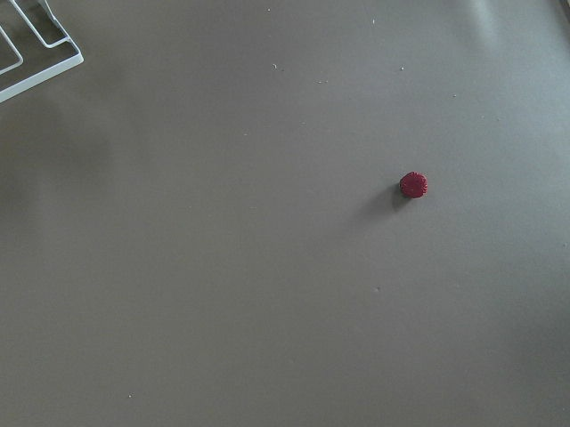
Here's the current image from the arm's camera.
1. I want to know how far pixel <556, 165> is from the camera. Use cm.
56.2 cm
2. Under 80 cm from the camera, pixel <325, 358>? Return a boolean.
true
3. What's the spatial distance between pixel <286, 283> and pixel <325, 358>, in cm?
8.8 cm
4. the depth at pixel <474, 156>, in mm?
542 mm
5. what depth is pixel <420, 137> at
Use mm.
535 mm
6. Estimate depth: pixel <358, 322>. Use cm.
45.1 cm
